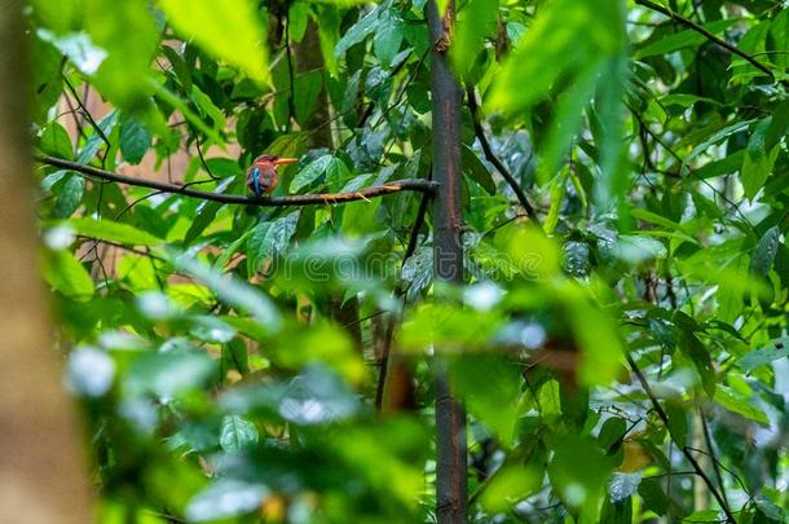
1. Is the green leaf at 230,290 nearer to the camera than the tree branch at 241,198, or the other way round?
The green leaf is nearer.
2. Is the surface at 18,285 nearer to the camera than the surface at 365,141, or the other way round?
The surface at 18,285 is nearer.
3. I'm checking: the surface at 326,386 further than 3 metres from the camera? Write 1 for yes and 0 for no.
0
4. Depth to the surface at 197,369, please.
That's 1.92 metres.
